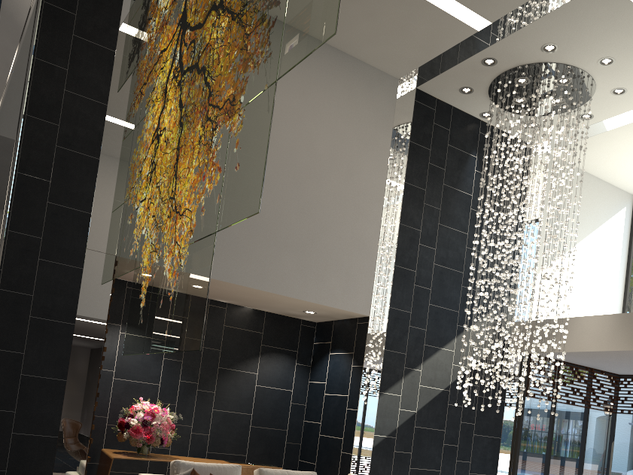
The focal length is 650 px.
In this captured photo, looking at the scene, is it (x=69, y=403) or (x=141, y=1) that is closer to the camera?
(x=141, y=1)

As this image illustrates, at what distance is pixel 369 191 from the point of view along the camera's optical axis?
338 inches

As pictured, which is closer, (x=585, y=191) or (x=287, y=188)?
(x=287, y=188)

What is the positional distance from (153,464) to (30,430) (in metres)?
2.13

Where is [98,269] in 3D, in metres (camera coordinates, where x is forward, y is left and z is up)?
(6.62, 2.18, -0.32)

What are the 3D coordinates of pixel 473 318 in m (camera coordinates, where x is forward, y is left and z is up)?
(8.54, -2.08, -1.05)

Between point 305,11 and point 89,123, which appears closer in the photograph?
point 305,11

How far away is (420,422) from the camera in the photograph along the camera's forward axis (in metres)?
8.41

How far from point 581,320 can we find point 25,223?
7083 millimetres

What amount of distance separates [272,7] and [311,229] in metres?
4.94

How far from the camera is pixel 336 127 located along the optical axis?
846 cm

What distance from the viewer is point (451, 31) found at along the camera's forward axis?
26.3 feet

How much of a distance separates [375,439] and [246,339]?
2207 millimetres

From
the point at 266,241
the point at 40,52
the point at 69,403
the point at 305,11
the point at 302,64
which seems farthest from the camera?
the point at 302,64

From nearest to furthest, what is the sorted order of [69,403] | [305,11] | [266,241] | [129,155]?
[305,11], [129,155], [69,403], [266,241]

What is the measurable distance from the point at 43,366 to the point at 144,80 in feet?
9.52

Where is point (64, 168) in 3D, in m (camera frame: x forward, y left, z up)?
(6.64, 2.45, 0.64)

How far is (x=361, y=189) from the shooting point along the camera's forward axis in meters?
8.52

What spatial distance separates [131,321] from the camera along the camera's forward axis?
4104mm

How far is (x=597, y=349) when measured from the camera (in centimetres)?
863

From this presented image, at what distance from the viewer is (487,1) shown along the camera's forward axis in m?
7.45

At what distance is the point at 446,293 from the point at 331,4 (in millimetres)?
6797

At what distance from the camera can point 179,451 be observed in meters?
7.95
